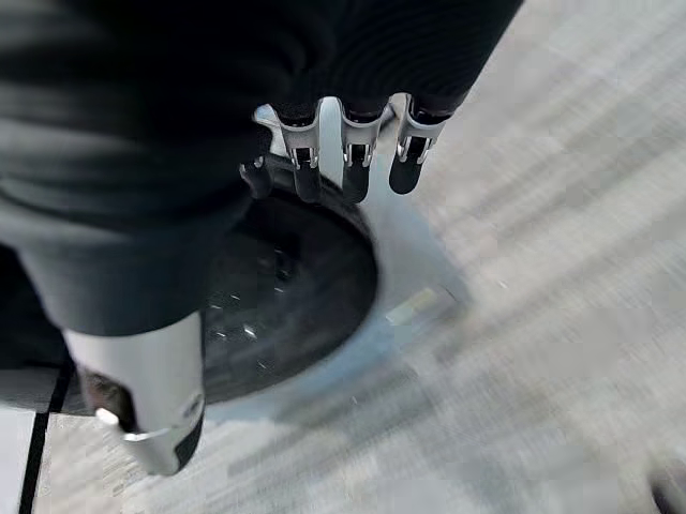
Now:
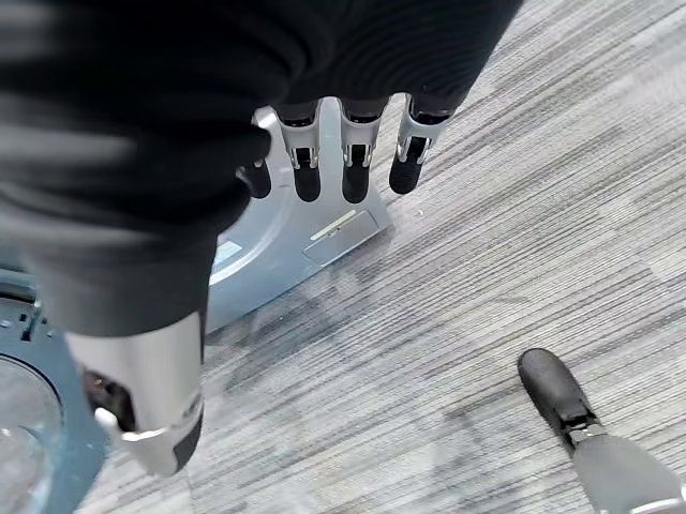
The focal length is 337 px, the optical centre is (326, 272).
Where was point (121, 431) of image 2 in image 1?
on the gripper
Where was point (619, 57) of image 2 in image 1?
out of view
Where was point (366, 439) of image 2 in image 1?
out of view
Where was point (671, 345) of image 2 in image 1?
out of view
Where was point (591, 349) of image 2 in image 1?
out of view
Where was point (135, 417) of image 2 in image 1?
on the gripper
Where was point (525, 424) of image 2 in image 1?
out of view
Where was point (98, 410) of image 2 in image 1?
on the gripper
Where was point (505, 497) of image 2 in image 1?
out of view
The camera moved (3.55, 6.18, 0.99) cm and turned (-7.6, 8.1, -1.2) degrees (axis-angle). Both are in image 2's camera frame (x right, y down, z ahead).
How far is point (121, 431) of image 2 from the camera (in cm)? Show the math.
Match in image 1: it moves with the camera, so can't triangulate
Estimated depth ~ 7.0 cm
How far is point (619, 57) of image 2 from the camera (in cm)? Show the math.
Match in image 1: out of view, so can't triangulate
Estimated depth ~ 55.9 cm
